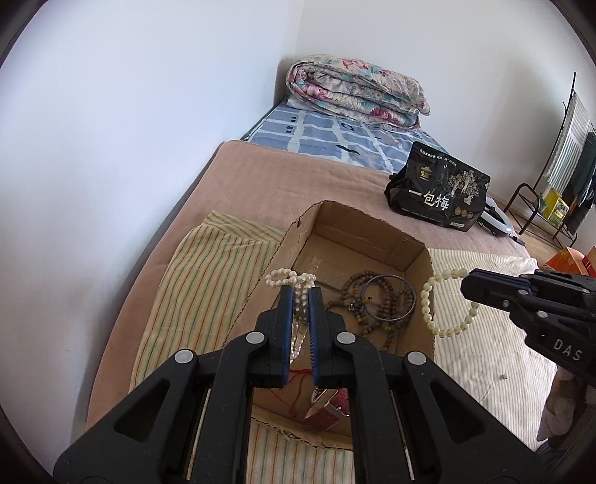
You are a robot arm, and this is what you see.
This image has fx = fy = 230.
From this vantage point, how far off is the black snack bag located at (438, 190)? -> About 407 millimetres
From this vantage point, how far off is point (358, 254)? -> About 323 millimetres
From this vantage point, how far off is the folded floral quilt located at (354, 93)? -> About 935 millimetres
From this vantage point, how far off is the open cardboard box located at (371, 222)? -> About 297 millimetres
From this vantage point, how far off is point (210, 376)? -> About 64 millimetres
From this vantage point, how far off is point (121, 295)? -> About 225 millimetres
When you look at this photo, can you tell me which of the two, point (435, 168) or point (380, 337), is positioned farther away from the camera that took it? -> Point (435, 168)
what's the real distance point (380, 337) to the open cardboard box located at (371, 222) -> About 149 millimetres
